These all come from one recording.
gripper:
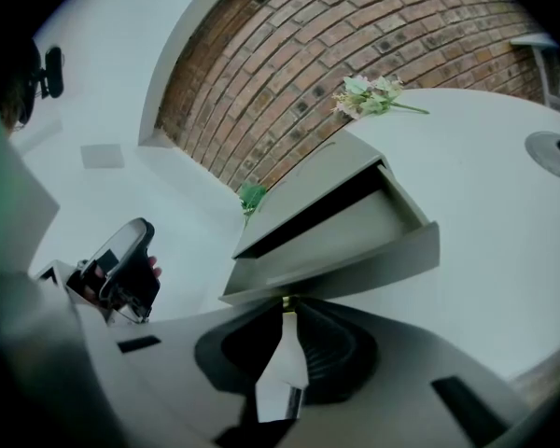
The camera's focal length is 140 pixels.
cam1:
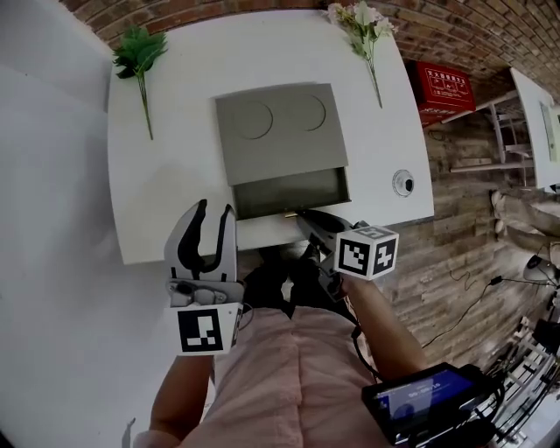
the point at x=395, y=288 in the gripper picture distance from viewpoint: 7 centimeters
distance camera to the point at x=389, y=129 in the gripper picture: 18 centimeters
